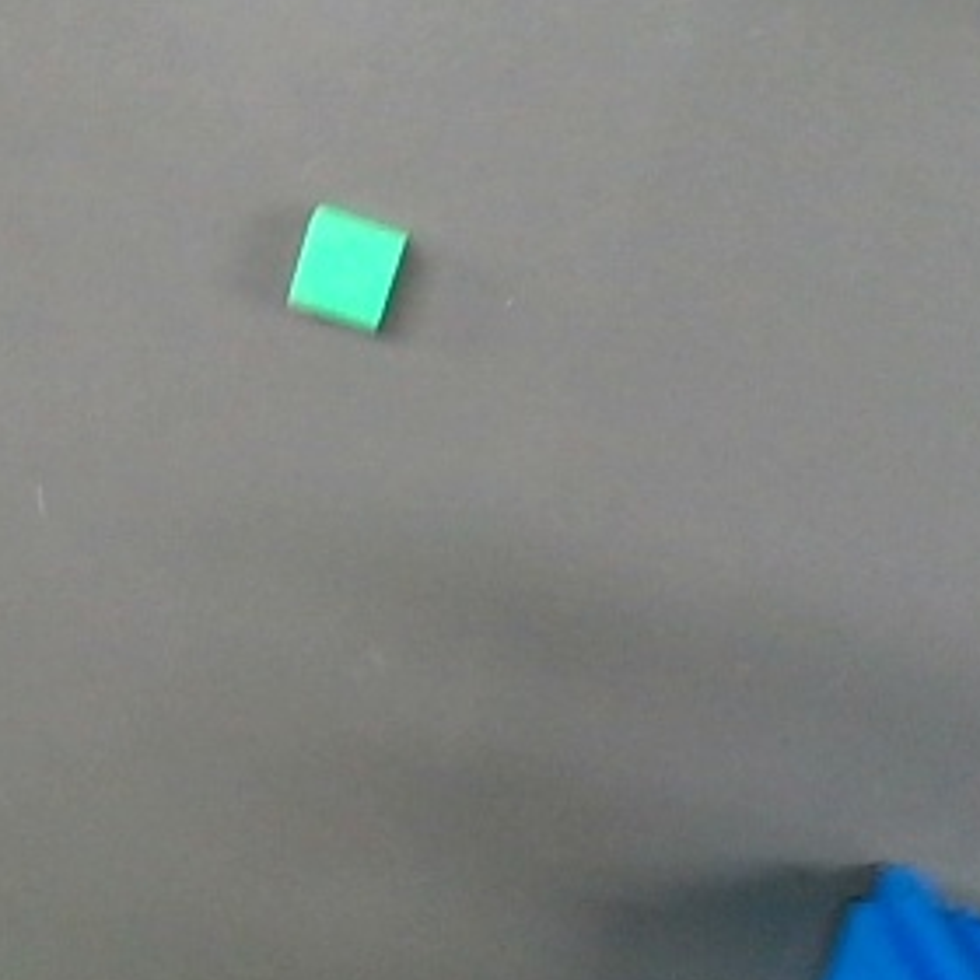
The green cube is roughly 3.7 cm across.
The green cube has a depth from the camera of 52.9 cm.
